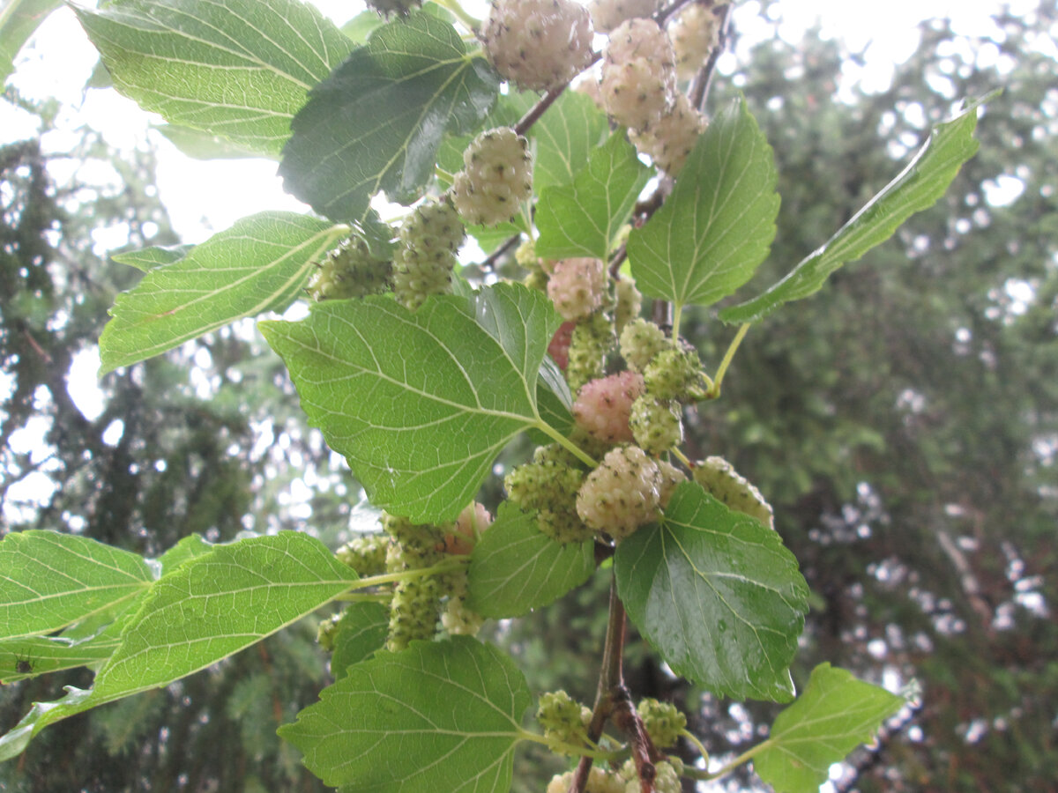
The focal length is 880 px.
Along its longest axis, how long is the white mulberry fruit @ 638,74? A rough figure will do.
2cm or so.

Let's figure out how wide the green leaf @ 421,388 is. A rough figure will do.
Around 5cm, I'd say.

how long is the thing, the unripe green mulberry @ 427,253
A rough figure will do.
around 2cm

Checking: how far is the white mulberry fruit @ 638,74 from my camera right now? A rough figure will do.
About 19cm from the camera.

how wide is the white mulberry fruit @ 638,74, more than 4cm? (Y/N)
N

